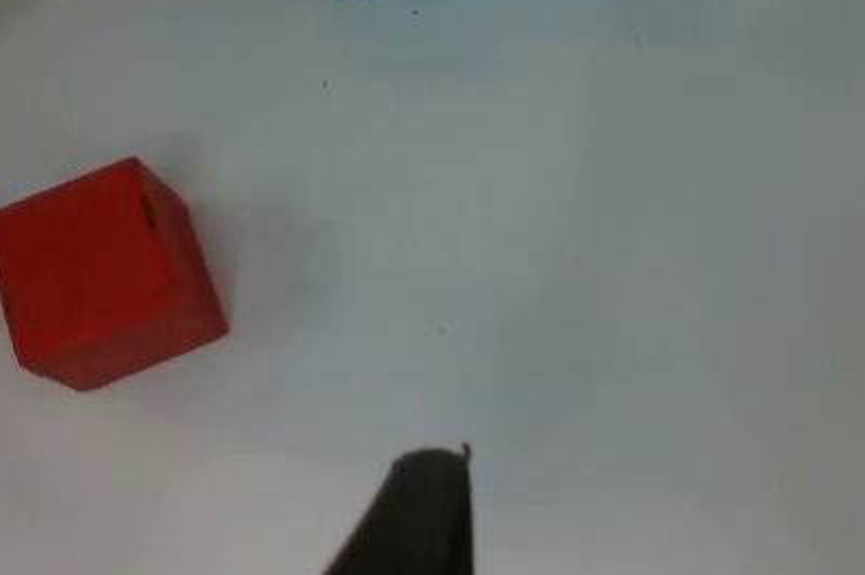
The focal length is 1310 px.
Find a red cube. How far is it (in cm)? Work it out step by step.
Location: (107, 292)
Edges: (5, 314), (197, 240)
Span in pixels = √((197 - 5)² + (314 - 240)²) = 206 px
Real span ≈ 6.2 cm
Depth = focal length · real span / span in pixels = 1310 · 6.2 / 206 = 39.4 cm
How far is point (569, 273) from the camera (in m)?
0.420
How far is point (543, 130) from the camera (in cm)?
43.7
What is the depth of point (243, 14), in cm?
45.8
